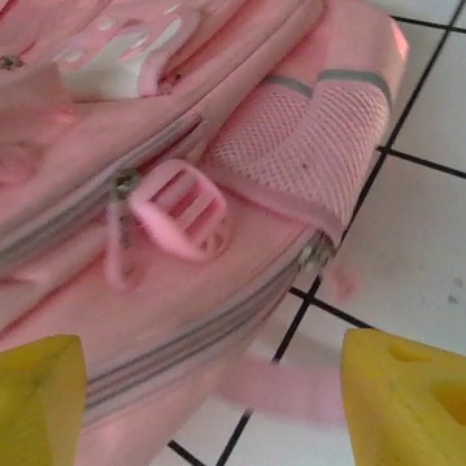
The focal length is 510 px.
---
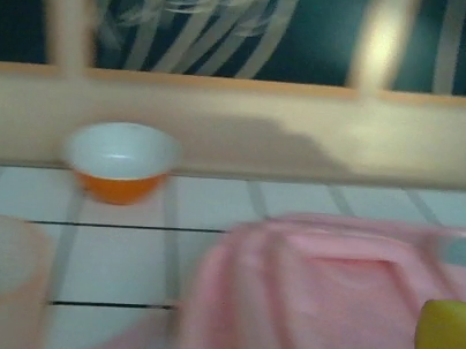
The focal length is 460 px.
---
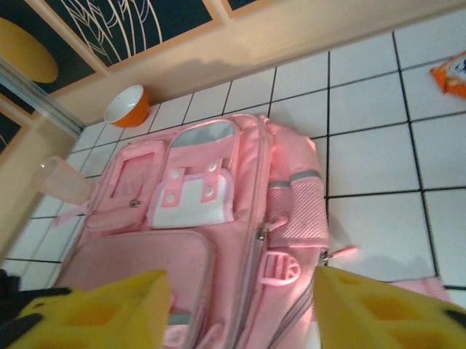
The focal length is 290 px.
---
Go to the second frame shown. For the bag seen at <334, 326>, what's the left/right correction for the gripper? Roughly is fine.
Should be 4 inches right.
